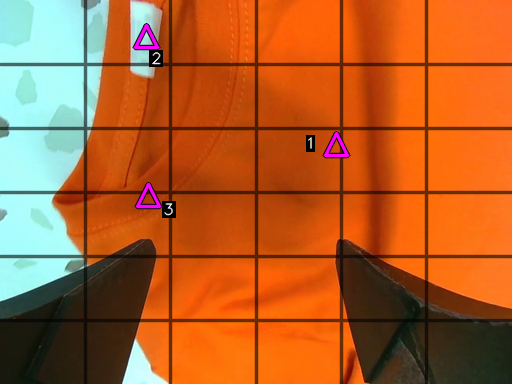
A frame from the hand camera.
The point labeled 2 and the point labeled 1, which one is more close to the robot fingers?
The point labeled 1
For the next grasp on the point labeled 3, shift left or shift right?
Left
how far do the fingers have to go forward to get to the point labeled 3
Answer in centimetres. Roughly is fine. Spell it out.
Three centimetres
